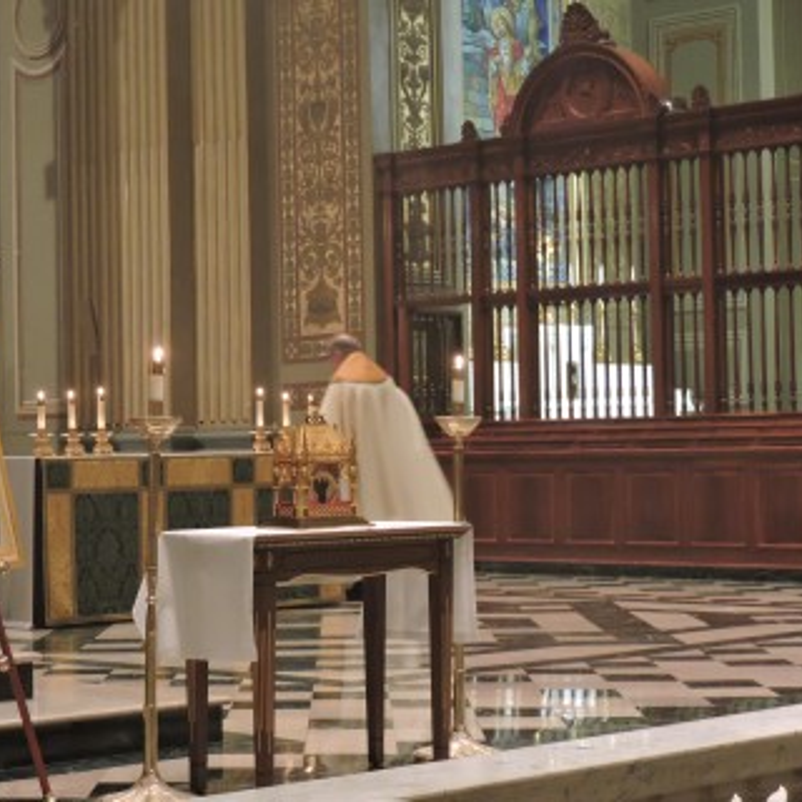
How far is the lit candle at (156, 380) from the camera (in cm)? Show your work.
Edges: (156, 344), (156, 416)
Real size ≈ 19.2 cm
Size in the image = 416 - 344 = 72 px
Focal length ≈ 2170 px
Distance from the camera = focal length * real size / size in the image = 2170 * 19.2 / 72 = 578.7 cm
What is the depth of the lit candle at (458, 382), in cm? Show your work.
Edges: (459, 351), (458, 414)
Real size ≈ 18.9 cm
Size in the image = sqrt((459 - 458)^2 + (414 - 351)^2) = 63 px
Distance from the camera = focal length * real size / size in the image = 2170 * 18.9 / 63 = 651.0 cm
